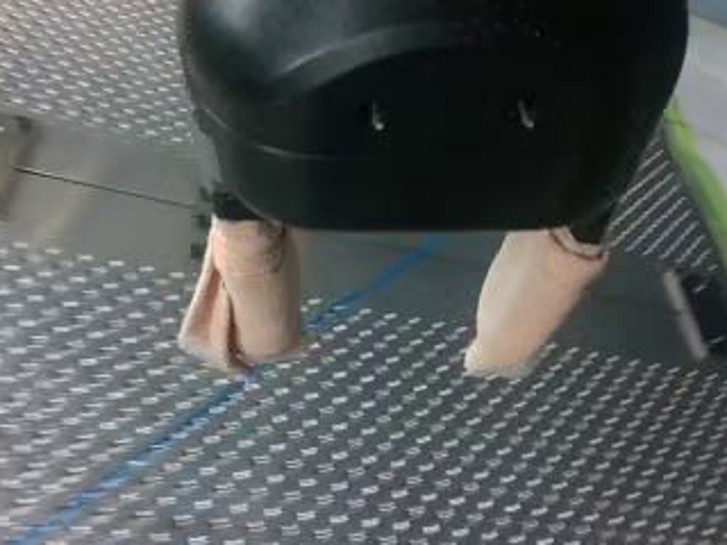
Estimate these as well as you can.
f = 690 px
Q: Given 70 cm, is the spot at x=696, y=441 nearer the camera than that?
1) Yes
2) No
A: 1)
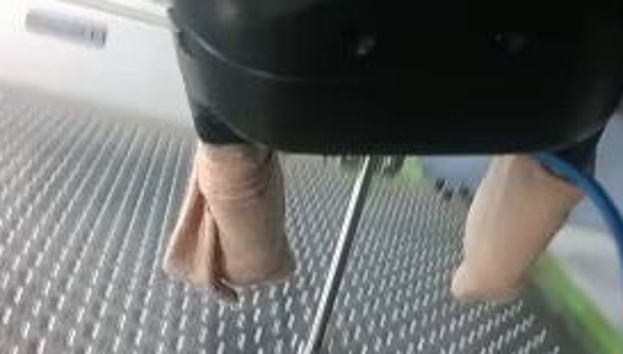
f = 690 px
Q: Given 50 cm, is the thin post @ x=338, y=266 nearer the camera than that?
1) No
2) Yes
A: 2)
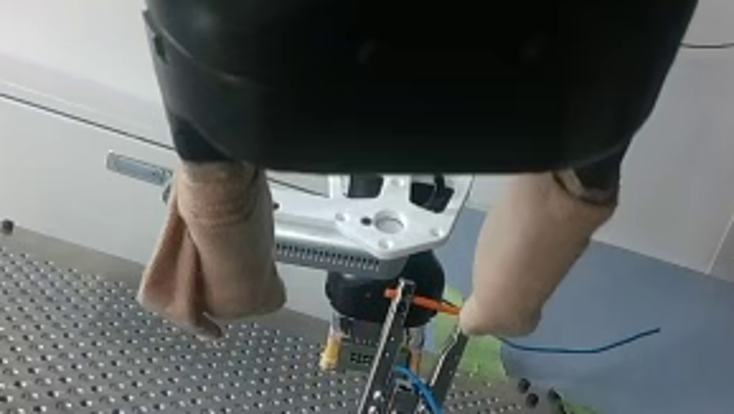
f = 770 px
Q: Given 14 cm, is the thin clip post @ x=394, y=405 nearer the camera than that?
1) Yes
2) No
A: 2)
